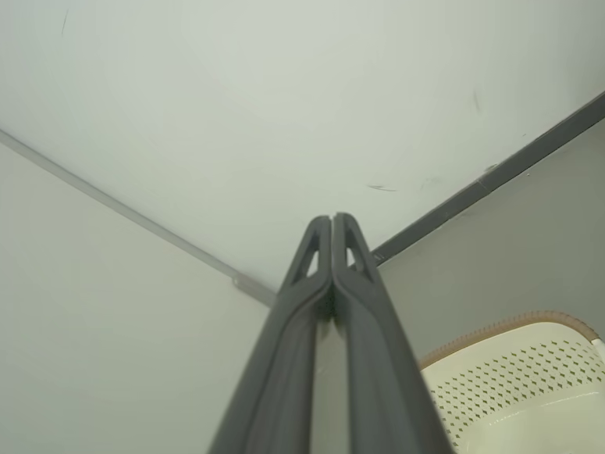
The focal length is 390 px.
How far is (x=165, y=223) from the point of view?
1055 mm

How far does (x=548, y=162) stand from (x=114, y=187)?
996 mm

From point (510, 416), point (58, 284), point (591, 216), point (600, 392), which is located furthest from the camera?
point (58, 284)

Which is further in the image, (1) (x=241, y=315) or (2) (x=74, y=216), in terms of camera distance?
(1) (x=241, y=315)

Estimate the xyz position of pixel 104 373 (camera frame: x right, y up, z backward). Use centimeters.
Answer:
(-40.9, -30.1, -78.9)

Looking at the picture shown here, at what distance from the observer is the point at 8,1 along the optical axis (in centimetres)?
71.0

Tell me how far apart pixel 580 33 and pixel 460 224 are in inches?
16.00

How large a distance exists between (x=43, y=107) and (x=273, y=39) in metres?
0.54

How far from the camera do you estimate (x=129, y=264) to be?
971 mm

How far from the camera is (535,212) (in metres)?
0.71

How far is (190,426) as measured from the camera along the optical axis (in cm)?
82.7

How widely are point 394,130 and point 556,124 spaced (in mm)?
306

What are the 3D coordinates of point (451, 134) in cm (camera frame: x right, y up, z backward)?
(30.0, 18.5, -77.3)

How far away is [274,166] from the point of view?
0.88m

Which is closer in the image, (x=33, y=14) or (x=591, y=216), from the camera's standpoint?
(x=591, y=216)

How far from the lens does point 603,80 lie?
66.8 centimetres

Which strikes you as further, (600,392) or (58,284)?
(58,284)

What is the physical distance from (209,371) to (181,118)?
59.0 cm

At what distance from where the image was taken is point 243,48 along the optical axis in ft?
2.37

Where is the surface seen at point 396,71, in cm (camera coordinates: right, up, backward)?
(17.2, 28.2, -70.8)

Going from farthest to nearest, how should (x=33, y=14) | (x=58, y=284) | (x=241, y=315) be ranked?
(x=241, y=315) → (x=58, y=284) → (x=33, y=14)

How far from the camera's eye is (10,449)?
0.63 m

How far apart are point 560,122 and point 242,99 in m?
0.62
